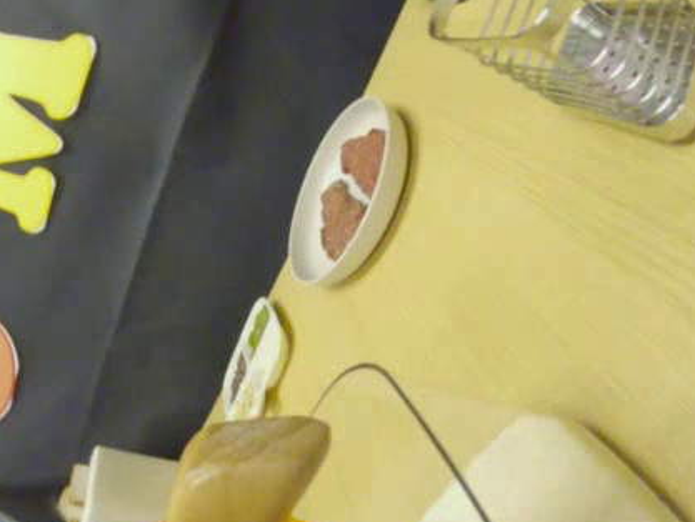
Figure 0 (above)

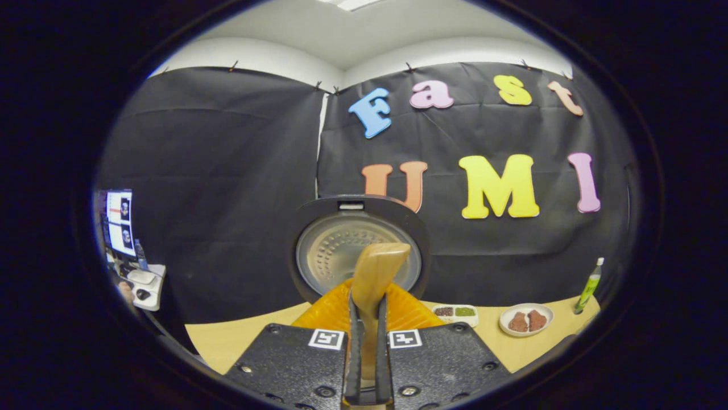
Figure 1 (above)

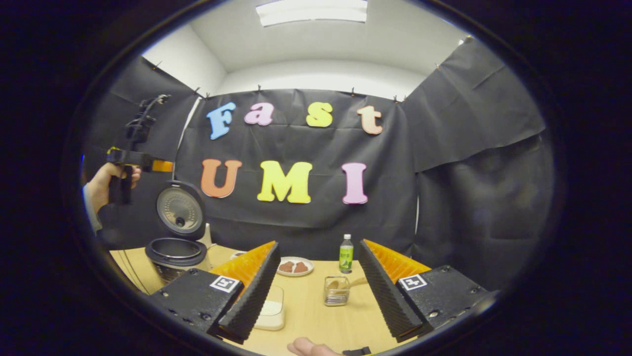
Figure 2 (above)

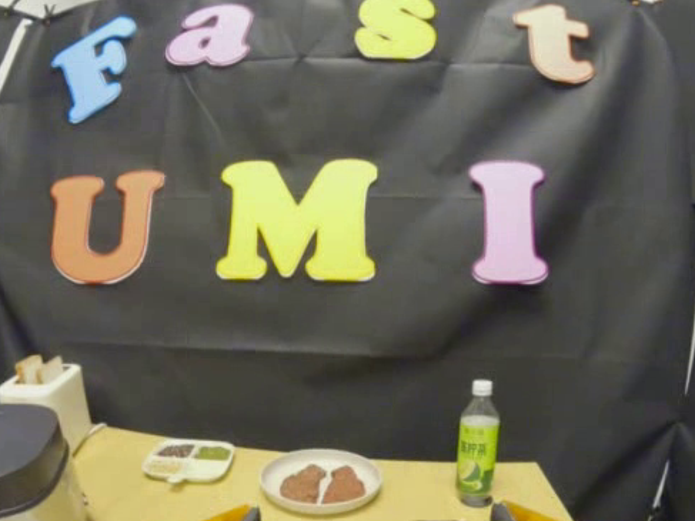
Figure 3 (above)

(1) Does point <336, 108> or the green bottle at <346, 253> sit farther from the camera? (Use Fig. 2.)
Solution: It's point <336, 108>.
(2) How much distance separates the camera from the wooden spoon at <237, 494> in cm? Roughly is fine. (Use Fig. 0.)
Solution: It's 9 cm away.
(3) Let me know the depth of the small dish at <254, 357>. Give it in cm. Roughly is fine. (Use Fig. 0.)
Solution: Somewhere near 65 cm.
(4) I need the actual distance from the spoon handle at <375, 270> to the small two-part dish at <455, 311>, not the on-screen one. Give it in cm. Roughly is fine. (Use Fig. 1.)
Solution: That's roughly 57 cm.
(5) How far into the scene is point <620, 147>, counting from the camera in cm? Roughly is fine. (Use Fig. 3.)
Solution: That's 94 cm.
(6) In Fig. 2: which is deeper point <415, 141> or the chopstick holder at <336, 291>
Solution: Point <415, 141> is the farther one.
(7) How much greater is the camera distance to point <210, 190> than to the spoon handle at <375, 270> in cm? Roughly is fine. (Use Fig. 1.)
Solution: Roughly 58 cm.
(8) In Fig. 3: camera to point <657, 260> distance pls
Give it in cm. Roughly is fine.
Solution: Around 88 cm.
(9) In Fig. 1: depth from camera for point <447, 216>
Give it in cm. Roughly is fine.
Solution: Approximately 68 cm.
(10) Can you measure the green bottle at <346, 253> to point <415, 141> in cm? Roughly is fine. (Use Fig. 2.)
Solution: I'd say 104 cm.
